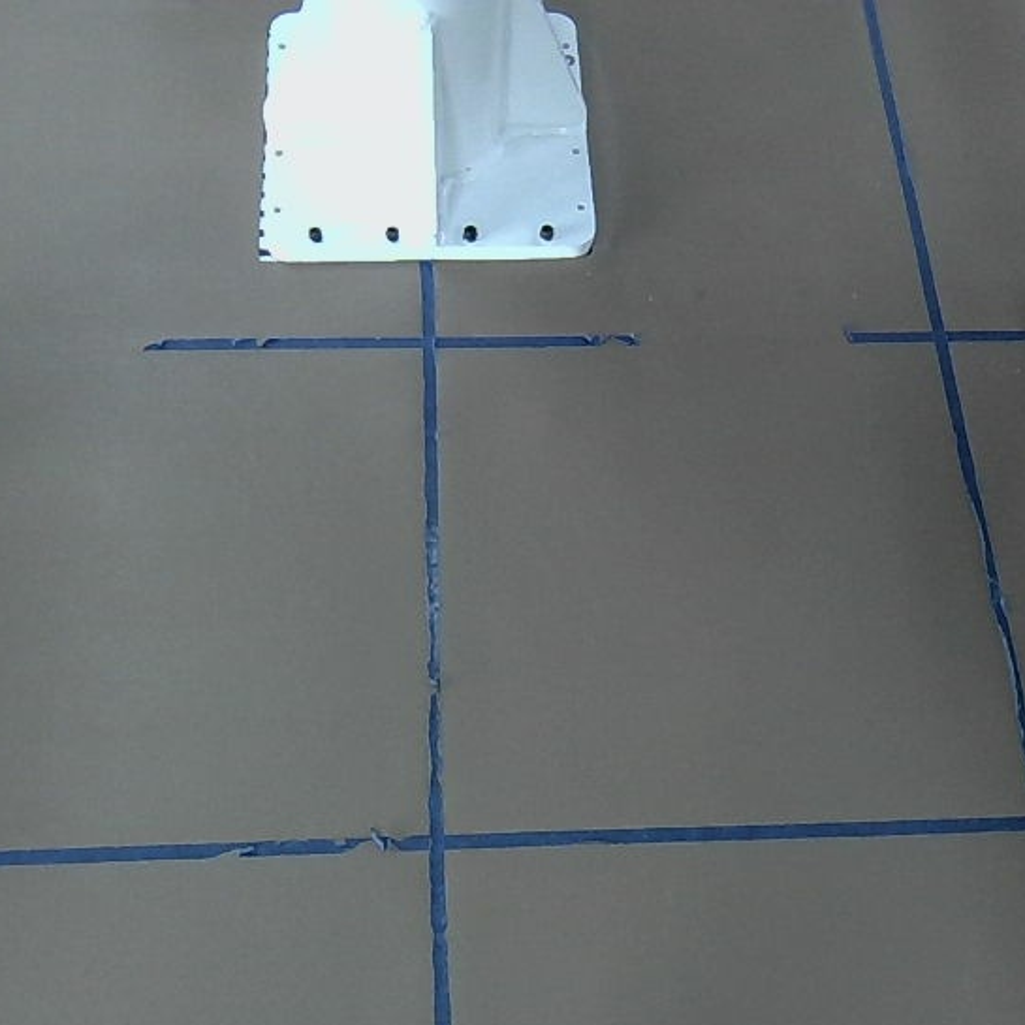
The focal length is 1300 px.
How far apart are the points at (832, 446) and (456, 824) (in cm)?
40.6
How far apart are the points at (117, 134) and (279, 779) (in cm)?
58.7
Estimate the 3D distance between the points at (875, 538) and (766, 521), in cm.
8.1
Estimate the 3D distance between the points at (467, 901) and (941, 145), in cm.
76.9
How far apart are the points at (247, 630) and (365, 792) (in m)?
0.143
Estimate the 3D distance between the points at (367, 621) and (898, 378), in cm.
45.3
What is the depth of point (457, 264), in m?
1.025
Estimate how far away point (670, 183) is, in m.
1.078
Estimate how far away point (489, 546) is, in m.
0.927
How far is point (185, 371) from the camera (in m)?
0.976
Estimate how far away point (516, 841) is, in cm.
84.0
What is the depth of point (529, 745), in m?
0.864
